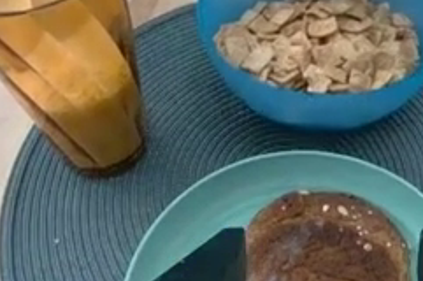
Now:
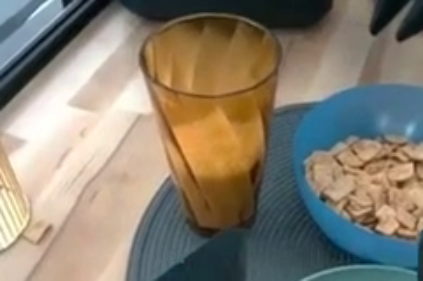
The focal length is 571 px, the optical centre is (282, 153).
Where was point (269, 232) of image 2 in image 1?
[165, 162]
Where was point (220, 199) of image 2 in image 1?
[91, 135]
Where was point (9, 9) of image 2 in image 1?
out of view
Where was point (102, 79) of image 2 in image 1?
out of view
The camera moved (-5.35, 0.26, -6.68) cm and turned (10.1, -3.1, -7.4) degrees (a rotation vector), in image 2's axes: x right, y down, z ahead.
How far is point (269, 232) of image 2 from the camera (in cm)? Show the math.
Same point in image 1: (165, 162)
Lens distortion: small
With the camera's turn undone = (165, 162) rotated by (-10.1, 3.1, 7.4) degrees = (189, 250)
Shift in x = 189 - 269 = -80 px
Pixels from centre = 189 - 282 = -93 px
Depth = (focal length × move right - pixels from centre × move ahead) / shift = (571 × (-5.35) - (-93) × (-6.68)) / (-80) = (-3054.85 - 621.24) / (-80) = -3676.09 / (-80) = 46.0 cm
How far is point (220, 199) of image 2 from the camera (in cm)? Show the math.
Same point in image 1: (91, 135)
Lens distortion: small
With the camera's turn undone = (91, 135) rotated by (-10.1, 3.1, 7.4) degrees = (121, 213)
Shift in x = 121 - 220 = -99 px
Pixels from centre = 121 - 282 = -161 px
Depth = (focal length × move right - pixels from centre × move ahead) / shift = (571 × (-5.35) - (-161) × (-6.68)) / (-99) = (-3054.85 - 1075.48) / (-99) = -4130.33 / (-99) = 41.7 cm
